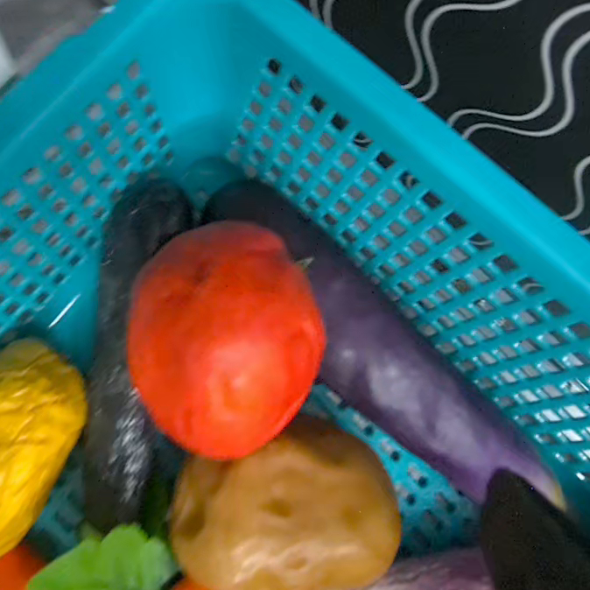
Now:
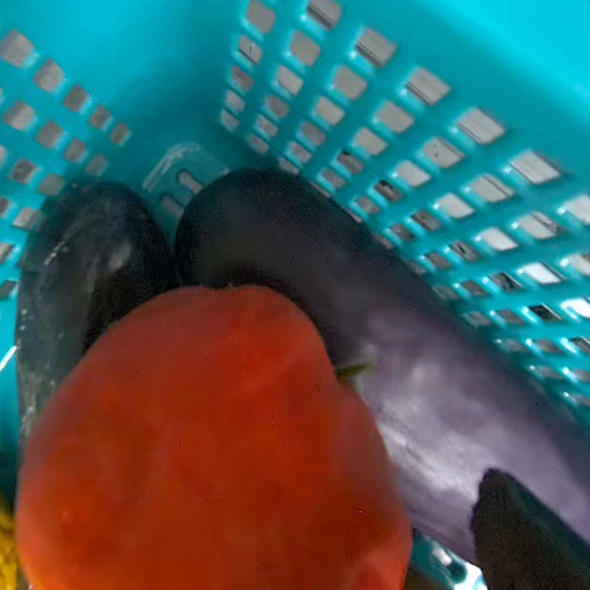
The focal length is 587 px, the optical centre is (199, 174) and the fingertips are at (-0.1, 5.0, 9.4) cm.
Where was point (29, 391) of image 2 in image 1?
[110, 291]
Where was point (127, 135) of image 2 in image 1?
[174, 154]
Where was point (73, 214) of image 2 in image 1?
[146, 191]
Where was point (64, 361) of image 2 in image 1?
[134, 268]
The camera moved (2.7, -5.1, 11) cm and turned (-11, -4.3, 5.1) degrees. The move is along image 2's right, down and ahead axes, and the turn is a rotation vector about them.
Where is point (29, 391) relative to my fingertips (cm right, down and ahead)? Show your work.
In image 1: (110, 291)
Lens distortion: small
With the camera's turn undone = (110, 291) rotated by (11, 4.3, -5.1) degrees = (162, 182)
Parallax in y = 182 − 391 = -209 px
Pixels from centre = 182 − 174 = 8 px
Depth = (focal length × move down − pixels from centre × move ahead) ÷ parallax = (587 × (-5.1) − 8 × 11) ÷ (-209) = (-2993.7 − 88) ÷ (-209) = -3081.7 ÷ (-209) = 14.7 cm
Right of the camera ≈ -4.2 cm
Down from the camera ≈ 5.1 cm
From the fingertips = (right, down, depth) − fingertips = (-4.2, 5.1, 14.7) − (-0.1, 5.0, 9.4) = (-4.1, 0.1, 5.3) cm
Between the fingers? no
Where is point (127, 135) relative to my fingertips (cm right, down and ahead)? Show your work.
In image 1: (174, 154)
Lens distortion: small
With the camera's turn undone = (174, 154) rotated by (11, 4.3, -5.1) degrees = (211, 40)
Parallax in y = 40 − 135 = -95 px
Pixels from centre = 40 − 174 = -134 px
Depth = (focal length × move down − pixels from centre × move ahead) ÷ parallax = (587 × (-5.1) − (-134) × 11) ÷ (-95) = (-2993.7 − (-1474)) ÷ (-95) = -1519.7 ÷ (-95) = 16.0 cm
Right of the camera = (x − centre x) × depth ÷ focal length = (127 − 199) × 16.0 ÷ 587 = -2.0 cm
Down from the camera = (y − centre y) × depth ÷ focal length = (135 − 174) × 16.0 ÷ 587 = -1.1 cm
From the fingertips = (right, down, depth) − fingertips = (-2.0, -1.1, 16.0) − (-0.1, 5.0, 9.4) = (-1.9, -6.1, 6.6) cm
Between the fingers? no
